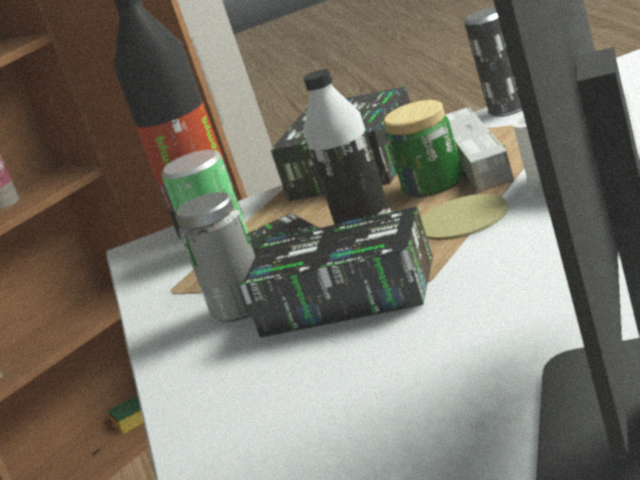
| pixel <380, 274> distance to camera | 124 centimeters |
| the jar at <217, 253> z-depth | 132 centimeters |
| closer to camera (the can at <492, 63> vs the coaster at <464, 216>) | the coaster |
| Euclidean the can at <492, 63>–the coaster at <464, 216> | 32 centimeters |
